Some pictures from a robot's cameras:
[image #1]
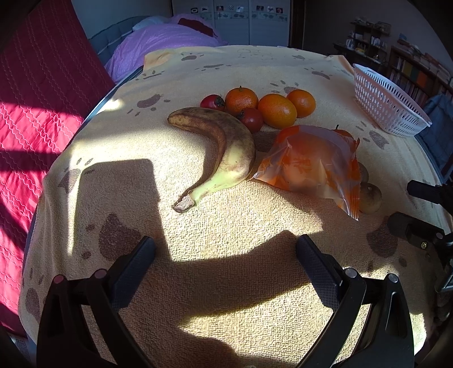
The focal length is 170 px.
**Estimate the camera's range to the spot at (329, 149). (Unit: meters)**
0.101

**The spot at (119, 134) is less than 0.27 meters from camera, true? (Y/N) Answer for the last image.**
Y

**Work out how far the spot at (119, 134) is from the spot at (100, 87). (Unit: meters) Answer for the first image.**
0.907

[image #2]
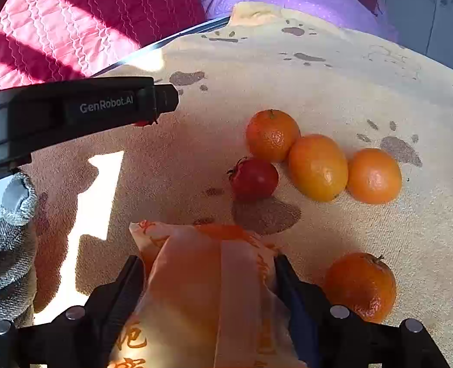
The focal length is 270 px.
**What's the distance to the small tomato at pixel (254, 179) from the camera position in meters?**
0.161

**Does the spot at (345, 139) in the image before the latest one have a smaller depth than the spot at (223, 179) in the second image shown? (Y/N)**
Y

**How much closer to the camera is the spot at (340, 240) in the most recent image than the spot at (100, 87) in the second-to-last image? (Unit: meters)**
0.540

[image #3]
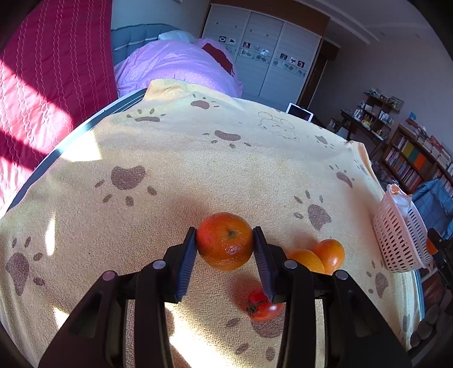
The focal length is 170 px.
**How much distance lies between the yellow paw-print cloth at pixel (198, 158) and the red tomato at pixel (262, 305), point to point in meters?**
0.177

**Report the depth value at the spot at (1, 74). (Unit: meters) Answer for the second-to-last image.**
0.530

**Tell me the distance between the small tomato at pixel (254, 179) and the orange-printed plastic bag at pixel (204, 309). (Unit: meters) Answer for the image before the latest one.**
0.094

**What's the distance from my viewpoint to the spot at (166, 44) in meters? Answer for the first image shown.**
0.757

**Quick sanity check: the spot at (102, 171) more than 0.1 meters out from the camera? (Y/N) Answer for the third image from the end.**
Y

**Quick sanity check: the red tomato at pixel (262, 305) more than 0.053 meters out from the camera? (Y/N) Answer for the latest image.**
Y

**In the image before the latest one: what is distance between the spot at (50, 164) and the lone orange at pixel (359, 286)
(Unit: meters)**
0.246

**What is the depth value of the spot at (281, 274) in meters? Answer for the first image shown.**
0.100

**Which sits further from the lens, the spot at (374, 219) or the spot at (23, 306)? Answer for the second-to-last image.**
spot at (374, 219)

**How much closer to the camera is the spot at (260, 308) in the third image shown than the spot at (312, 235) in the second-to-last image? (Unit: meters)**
0.057

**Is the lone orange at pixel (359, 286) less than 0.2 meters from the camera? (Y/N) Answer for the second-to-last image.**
Y

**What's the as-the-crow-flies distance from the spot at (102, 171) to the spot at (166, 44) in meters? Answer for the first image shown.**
1.069

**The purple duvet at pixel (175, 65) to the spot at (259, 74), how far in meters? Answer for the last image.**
2.892

